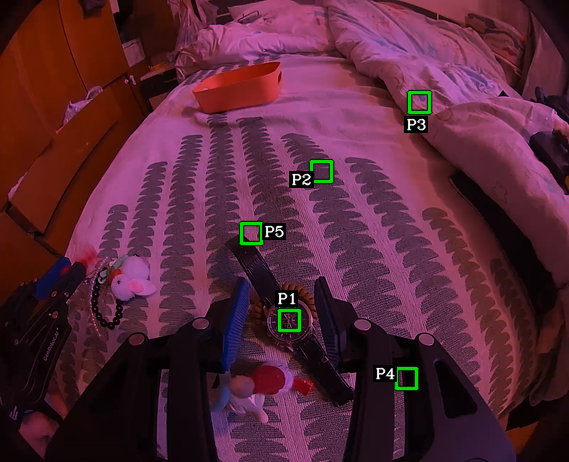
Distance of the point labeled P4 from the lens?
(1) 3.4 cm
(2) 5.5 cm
2
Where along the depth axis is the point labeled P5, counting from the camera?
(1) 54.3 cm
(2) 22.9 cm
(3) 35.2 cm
2
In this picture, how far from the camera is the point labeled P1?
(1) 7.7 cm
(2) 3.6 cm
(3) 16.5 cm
3
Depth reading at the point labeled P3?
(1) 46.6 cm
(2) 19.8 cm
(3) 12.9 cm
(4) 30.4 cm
4
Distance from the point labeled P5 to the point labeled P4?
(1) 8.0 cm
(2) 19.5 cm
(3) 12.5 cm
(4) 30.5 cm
2
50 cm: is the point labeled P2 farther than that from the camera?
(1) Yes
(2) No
2
